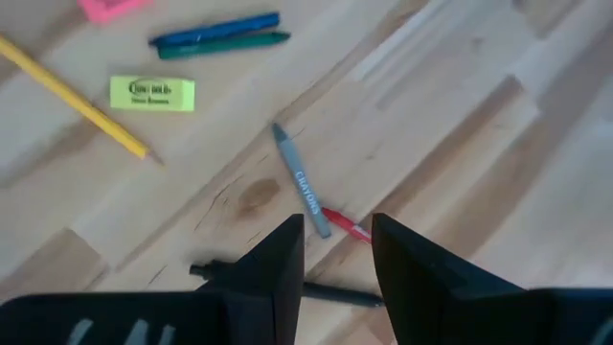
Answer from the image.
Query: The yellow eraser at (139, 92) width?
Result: about 2 centimeters
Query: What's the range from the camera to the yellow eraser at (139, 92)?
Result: about 20 centimeters
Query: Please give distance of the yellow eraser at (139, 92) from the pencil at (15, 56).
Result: about 7 centimeters
